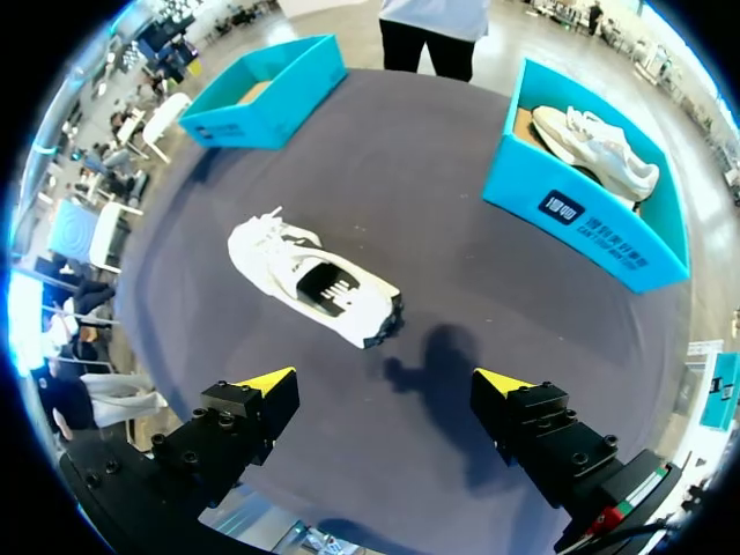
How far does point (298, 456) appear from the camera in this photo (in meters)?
0.298

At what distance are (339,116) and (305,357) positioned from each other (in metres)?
0.469

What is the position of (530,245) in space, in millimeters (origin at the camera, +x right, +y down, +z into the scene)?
(216, -58, 317)

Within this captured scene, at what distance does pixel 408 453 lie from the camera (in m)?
0.282

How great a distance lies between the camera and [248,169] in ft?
1.386

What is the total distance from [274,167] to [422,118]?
1.007 ft

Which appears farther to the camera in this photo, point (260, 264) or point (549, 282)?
point (549, 282)

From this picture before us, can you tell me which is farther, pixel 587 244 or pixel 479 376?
pixel 587 244

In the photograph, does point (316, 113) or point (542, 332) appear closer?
point (542, 332)

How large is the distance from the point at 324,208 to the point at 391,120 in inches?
8.87

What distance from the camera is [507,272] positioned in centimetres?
31.5

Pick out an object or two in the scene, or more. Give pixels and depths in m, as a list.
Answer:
- white shoe (313, 283): 0.310 m

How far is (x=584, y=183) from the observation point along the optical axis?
189 mm

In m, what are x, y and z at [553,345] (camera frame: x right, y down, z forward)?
(0.242, 0.088, 0.284)

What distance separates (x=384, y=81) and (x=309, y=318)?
21.66 inches

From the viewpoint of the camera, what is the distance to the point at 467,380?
11.58 inches

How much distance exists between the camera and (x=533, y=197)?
0.267m

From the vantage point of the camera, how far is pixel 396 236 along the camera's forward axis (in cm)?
34.7
